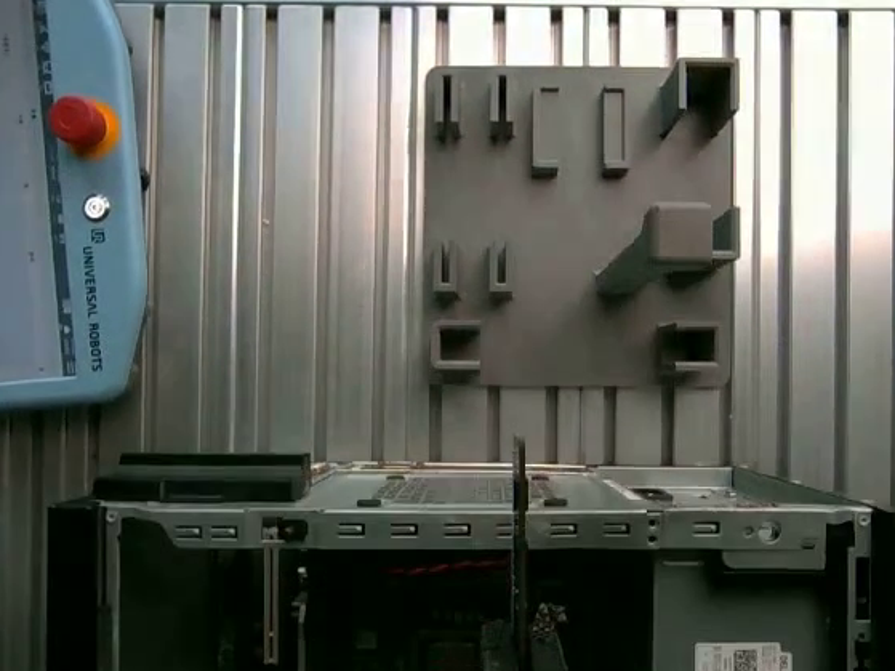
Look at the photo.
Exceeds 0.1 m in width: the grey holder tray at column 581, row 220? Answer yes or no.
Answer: Yes
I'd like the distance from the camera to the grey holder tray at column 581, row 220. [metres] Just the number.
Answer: 0.428
